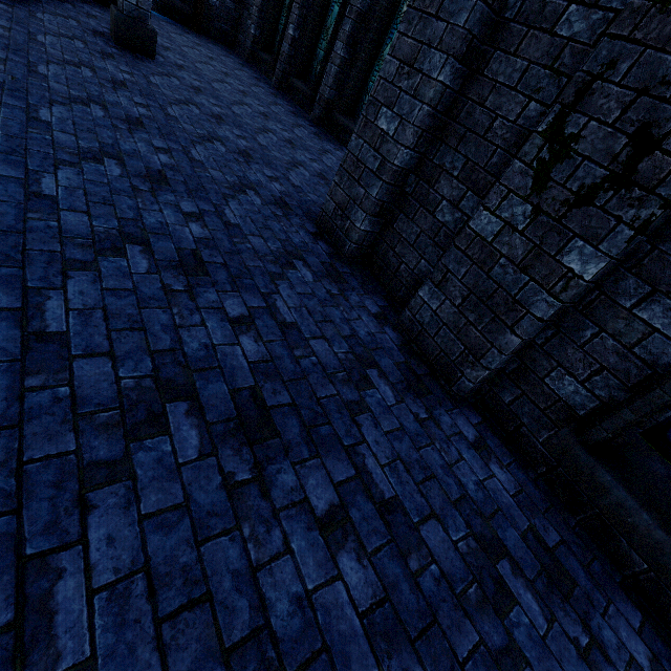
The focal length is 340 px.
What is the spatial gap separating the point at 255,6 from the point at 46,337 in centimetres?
1545

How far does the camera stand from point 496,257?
263 cm

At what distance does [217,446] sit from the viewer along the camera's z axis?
178 centimetres

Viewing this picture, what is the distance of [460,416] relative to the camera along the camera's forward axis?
2.86 m

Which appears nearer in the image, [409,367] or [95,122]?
[409,367]

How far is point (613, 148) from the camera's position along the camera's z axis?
2.04 meters

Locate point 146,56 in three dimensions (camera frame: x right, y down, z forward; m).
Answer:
(-3.86, -5.70, 6.85)

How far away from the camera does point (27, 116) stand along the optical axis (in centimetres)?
330

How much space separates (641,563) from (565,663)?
1.03m

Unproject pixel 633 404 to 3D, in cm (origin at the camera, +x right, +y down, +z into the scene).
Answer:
(182, 42, 205)

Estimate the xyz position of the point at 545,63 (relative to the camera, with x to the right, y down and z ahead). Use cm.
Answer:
(159, -206, 254)

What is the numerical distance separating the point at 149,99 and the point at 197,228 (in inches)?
143

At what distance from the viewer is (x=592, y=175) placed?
2.12 m

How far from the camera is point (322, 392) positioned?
93.4 inches

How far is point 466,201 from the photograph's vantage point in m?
3.10

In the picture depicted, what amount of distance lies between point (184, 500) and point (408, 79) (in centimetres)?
383

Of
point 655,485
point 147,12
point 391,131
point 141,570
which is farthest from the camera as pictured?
point 147,12

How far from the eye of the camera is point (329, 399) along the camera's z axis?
2.35 m

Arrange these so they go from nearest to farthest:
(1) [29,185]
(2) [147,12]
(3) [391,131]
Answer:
(1) [29,185] < (3) [391,131] < (2) [147,12]

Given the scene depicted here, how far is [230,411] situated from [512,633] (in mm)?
1902

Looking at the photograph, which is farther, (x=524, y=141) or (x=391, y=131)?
(x=391, y=131)

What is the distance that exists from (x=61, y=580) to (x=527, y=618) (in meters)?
2.24

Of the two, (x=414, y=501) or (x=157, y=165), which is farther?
(x=157, y=165)
